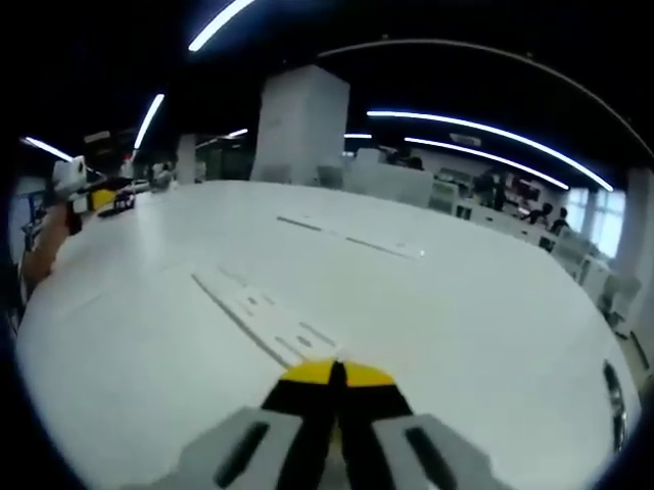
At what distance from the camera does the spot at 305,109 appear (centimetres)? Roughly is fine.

about 257 cm

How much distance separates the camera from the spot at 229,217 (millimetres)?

about 393 mm

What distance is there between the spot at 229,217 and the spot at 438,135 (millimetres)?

about 4682 mm

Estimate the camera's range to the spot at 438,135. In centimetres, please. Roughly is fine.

about 359 cm

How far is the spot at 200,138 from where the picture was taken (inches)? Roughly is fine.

about 148 in

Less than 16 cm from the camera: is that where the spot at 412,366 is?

yes

